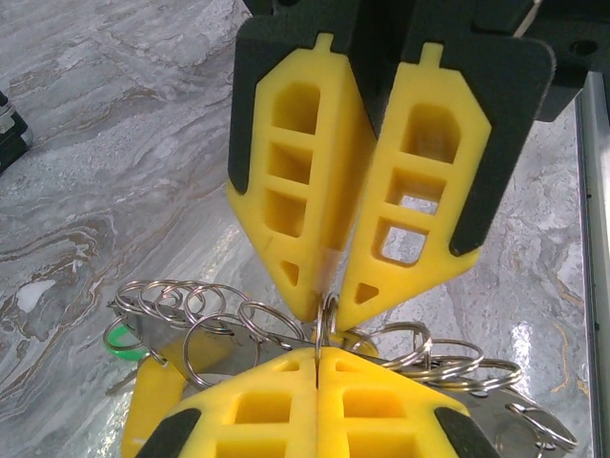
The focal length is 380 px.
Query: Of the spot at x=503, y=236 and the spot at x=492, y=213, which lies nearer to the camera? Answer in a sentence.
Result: The spot at x=503, y=236 and the spot at x=492, y=213 differ in depth, and the closer of them is the spot at x=492, y=213.
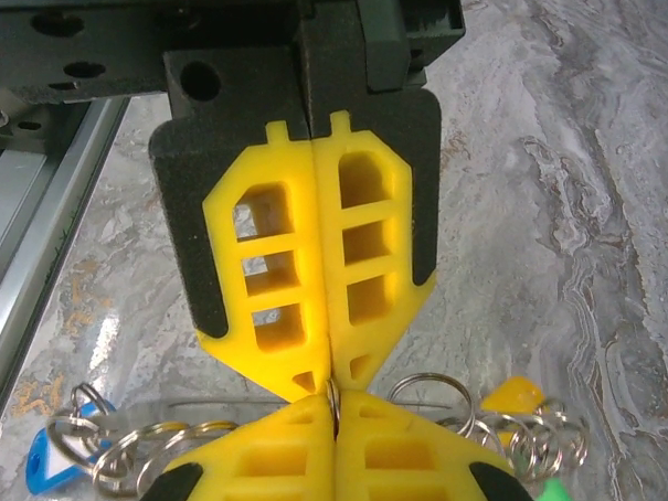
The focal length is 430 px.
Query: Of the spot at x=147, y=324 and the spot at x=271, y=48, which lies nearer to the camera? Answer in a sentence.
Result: The spot at x=147, y=324 and the spot at x=271, y=48 differ in depth, and the closer of them is the spot at x=271, y=48.
